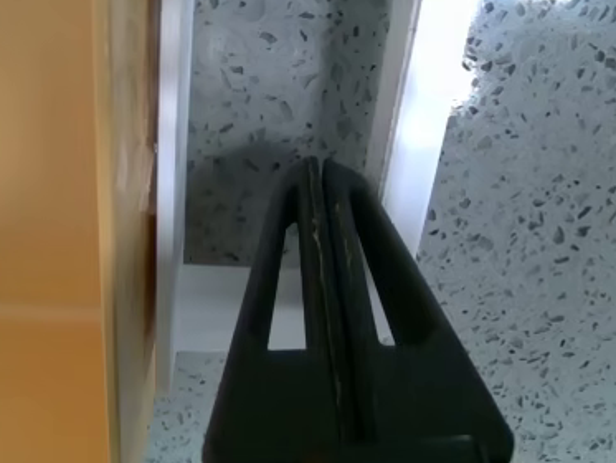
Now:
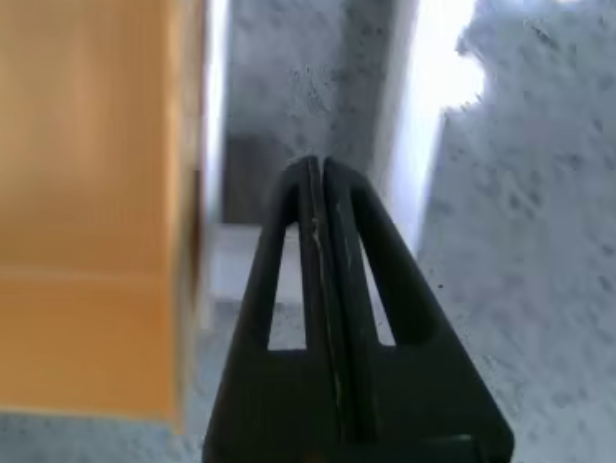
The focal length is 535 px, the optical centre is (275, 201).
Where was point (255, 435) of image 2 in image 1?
on the gripper
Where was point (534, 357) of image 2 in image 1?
[570, 402]
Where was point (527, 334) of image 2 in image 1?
[564, 378]
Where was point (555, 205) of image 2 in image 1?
[601, 241]
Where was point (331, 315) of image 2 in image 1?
on the gripper
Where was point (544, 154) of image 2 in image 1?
[592, 186]
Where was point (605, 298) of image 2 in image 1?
out of view
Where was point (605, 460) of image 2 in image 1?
out of view
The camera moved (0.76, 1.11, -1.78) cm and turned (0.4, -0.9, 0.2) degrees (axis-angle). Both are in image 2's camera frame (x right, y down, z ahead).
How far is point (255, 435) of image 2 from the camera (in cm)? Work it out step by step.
In image 1: it moves with the camera, so can't triangulate
Depth ≈ 7.0 cm
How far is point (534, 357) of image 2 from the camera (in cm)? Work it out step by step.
In image 1: (570, 402)
Lens distortion: small
With the camera's turn undone = (570, 402) rotated by (-0.4, 0.9, -0.2) degrees = (583, 407)
Shift in y = 407 - 357 = 50 px
Pixels from centre = 407 - 201 = 206 px
Depth = (focal length × move down - pixels from centre × move ahead) / shift = (535 × 1.11 - 206 × (-1.78)) / 50 = (593.85 - (-366.68)) / 50 = 960.53 / 50 = 19.2 cm
